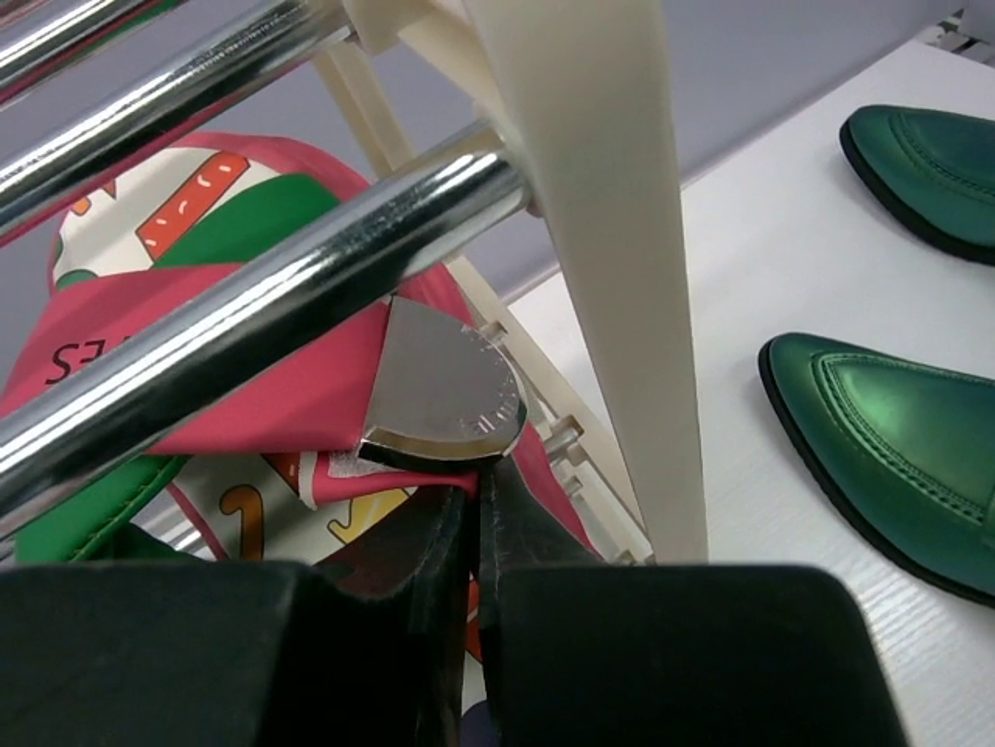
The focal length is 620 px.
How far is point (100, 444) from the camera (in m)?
0.067
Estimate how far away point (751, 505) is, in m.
0.379
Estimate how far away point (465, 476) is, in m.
0.116
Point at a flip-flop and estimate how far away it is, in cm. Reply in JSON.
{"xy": [302, 386], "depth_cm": 11.3}
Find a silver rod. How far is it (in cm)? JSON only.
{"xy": [282, 333], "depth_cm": 6.7}
